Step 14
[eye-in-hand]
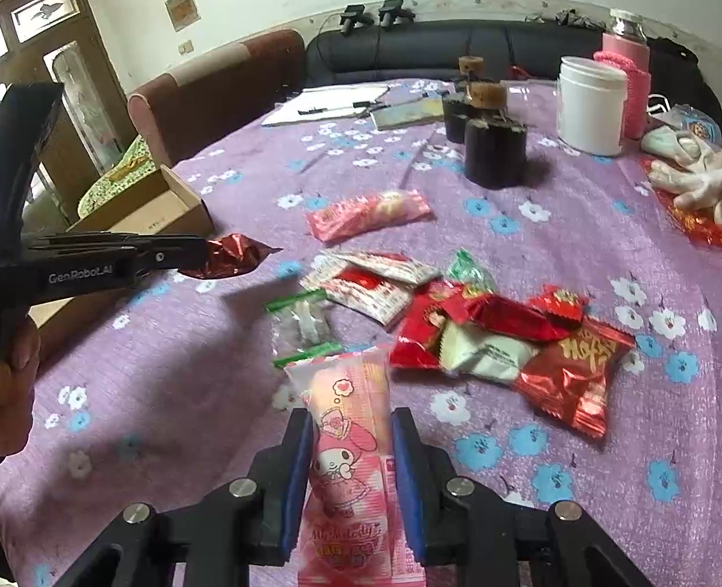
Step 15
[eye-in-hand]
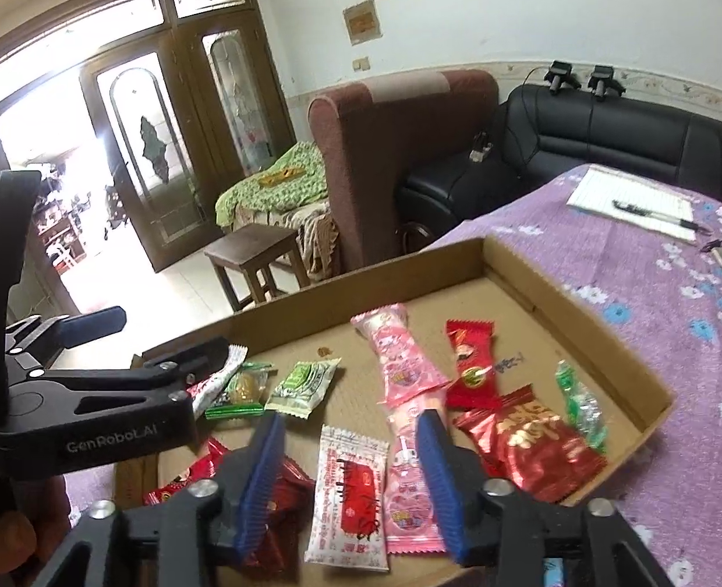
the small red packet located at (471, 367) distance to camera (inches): 7.8
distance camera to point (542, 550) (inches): 1.9
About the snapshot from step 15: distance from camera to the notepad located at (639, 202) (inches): 15.0
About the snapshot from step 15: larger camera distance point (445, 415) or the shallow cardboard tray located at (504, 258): shallow cardboard tray located at (504, 258)
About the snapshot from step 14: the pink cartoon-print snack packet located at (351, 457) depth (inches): 4.0
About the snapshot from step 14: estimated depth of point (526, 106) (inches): 14.7
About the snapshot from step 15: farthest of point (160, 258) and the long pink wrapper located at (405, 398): point (160, 258)
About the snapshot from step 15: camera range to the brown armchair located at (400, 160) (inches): 52.0
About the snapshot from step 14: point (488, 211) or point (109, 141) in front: point (488, 211)
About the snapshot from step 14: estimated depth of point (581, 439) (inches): 5.5
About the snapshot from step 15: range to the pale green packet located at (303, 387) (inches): 8.2
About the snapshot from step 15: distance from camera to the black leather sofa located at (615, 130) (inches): 39.0
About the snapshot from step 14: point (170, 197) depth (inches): 17.1
